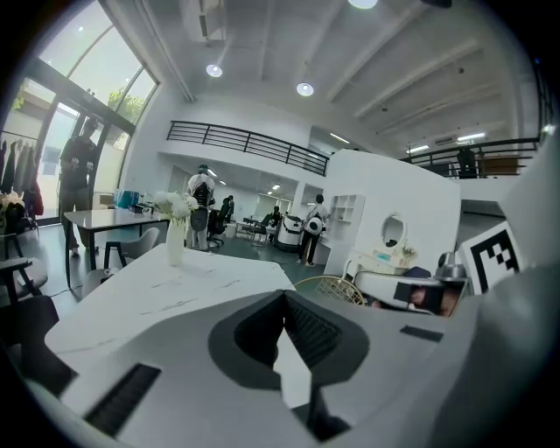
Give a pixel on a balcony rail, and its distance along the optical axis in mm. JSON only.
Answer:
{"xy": [245, 144], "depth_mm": 3985}

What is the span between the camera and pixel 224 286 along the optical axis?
0.443 meters

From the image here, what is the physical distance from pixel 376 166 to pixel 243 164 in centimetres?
366.8

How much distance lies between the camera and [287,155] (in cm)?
425.7

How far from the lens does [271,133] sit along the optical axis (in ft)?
13.462

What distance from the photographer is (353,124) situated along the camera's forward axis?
445.7 cm

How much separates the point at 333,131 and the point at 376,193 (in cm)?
375.8

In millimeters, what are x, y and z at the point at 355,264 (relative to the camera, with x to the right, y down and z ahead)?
(1540, 802, 2436)

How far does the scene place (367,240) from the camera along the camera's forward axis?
2.390m

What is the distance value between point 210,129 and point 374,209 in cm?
543.3

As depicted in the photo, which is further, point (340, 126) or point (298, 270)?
point (340, 126)

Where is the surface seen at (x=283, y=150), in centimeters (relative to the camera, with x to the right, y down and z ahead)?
(12.8, -263.9, 424.8)

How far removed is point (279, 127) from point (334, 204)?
341.5 centimetres

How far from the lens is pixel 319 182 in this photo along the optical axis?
173.28 inches

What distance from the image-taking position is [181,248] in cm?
45.3

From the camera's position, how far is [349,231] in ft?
8.788

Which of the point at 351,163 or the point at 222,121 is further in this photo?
the point at 222,121
